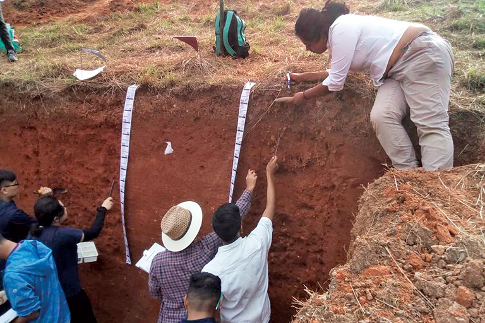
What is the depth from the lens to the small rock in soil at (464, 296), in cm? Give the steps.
Opposite edges: (455, 291), (473, 301)
True size across the view ≈ 10.1 cm
Apparent size = √((473 − 455)² + (301 − 291)²) = 21 px
Focal length ≈ 380 px
Distance = focal length × true size / apparent size = 380 × 10.1 / 21 = 182.8 cm
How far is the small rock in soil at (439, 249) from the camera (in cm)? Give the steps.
Opposite edges: (431, 247), (446, 247)
True size across the view ≈ 8.7 cm
Apparent size = 446 − 431 = 15 px
Distance = focal length × true size / apparent size = 380 × 8.7 / 15 = 220.4 cm
